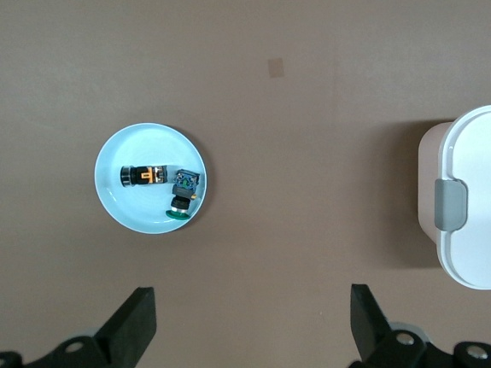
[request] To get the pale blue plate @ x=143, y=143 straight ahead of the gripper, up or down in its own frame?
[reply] Move the gripper up.
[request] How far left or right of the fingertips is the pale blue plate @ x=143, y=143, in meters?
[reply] My estimate is 0.211 m to the left.
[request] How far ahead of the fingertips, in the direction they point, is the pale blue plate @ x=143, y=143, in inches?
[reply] The pale blue plate @ x=143, y=143: 15.3 in.
